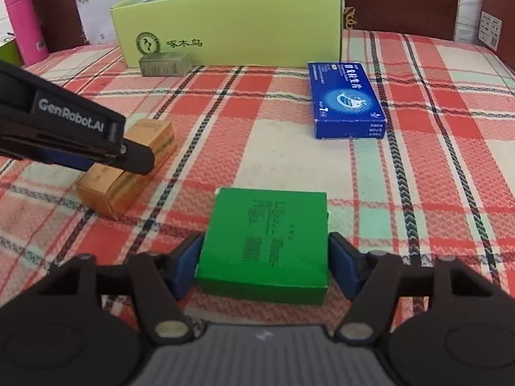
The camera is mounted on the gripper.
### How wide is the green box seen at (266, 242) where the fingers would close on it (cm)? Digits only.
5.1

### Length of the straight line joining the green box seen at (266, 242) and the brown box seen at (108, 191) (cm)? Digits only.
10.5

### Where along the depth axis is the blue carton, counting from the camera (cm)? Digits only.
23.8

